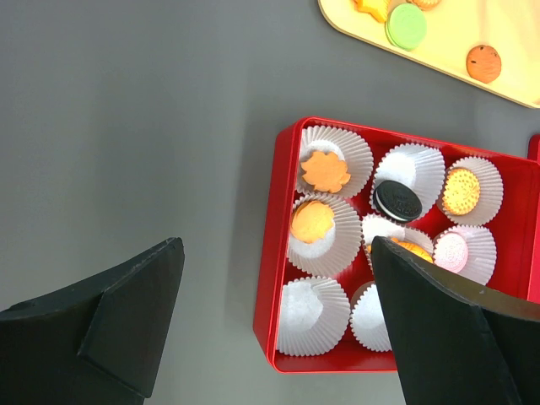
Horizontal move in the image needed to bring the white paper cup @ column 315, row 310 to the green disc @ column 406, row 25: right.
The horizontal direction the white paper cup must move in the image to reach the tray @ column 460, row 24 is right.
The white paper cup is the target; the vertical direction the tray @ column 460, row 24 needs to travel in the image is down.
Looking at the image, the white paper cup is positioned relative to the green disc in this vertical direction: down.
